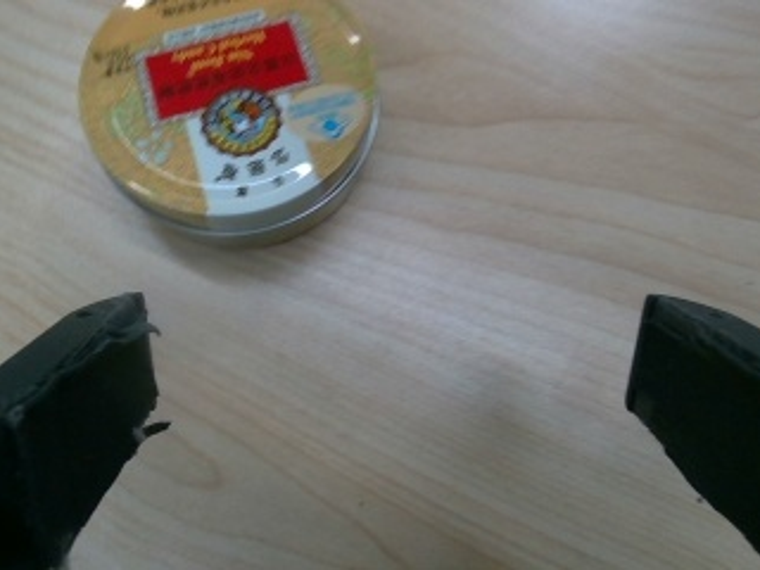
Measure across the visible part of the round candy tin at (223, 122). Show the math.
Actual size: about 6.6 cm
Edge pixels: (84, 122), (376, 122)
Size in the image = 376 - 84 = 292 px
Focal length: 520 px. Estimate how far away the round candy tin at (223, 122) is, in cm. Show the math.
Depth = focal length * actual size / size in the image = 520 * 6.6 / 292 = 11.8 cm
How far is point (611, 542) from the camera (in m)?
0.12
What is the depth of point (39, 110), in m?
0.14
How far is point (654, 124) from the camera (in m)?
0.15
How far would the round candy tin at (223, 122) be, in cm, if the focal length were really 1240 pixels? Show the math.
Depth = focal length * actual size / size in the image = 1240 * 6.6 / 292 = 28.0 cm
